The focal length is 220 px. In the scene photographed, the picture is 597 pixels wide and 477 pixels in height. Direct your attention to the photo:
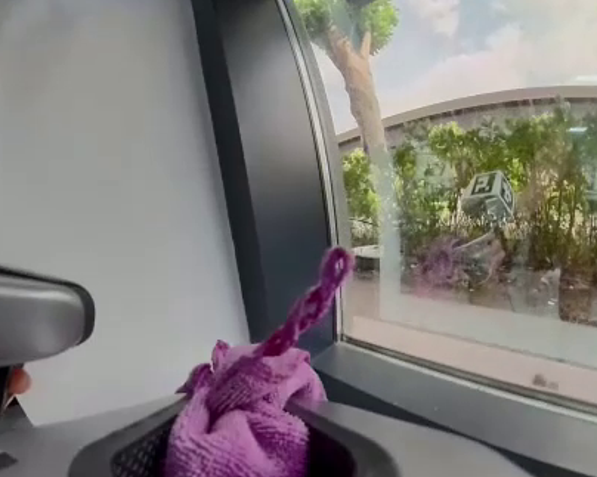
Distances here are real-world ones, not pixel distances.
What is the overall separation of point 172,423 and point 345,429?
0.208 ft

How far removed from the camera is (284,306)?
0.23 meters

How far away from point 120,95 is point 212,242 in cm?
17.3

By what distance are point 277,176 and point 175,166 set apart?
100mm

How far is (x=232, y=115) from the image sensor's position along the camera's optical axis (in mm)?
197

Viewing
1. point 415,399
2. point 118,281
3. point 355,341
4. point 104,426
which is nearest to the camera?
point 104,426

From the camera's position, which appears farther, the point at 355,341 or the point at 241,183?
the point at 355,341

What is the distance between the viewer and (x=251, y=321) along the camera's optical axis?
0.23 meters

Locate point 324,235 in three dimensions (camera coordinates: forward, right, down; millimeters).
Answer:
(280, 32, -4)

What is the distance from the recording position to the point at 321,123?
291 mm

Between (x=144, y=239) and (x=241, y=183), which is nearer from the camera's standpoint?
(x=144, y=239)

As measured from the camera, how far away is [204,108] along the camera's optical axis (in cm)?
21.6

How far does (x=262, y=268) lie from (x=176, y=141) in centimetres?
15.1

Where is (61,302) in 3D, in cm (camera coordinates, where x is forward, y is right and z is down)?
(4.4, -7.5, 1.7)

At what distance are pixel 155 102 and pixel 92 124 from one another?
0.214 ft

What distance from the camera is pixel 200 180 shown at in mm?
210

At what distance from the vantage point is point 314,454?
58 mm

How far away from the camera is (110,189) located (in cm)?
14.8

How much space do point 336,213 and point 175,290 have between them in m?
0.21

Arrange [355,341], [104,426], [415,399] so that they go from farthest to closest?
[355,341]
[415,399]
[104,426]

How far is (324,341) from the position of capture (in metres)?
0.28

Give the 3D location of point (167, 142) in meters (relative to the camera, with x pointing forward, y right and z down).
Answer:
(0.188, -0.119, -0.098)
